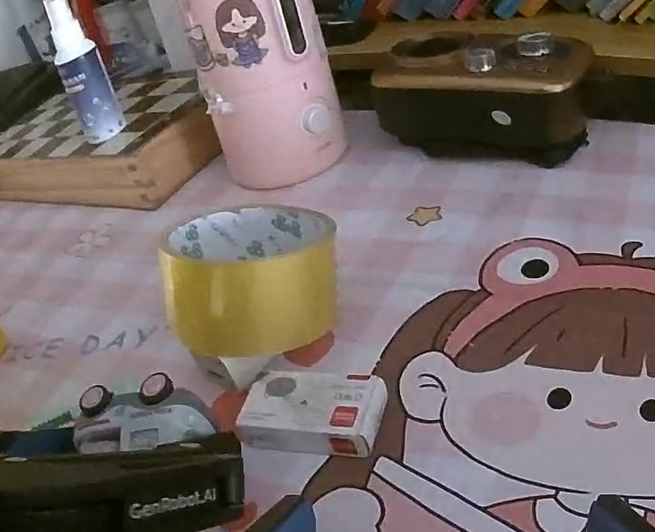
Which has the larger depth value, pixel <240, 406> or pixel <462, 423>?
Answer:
pixel <240, 406>
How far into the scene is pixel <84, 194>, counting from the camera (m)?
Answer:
0.492
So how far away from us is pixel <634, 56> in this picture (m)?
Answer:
0.395
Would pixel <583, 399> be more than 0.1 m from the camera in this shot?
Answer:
yes
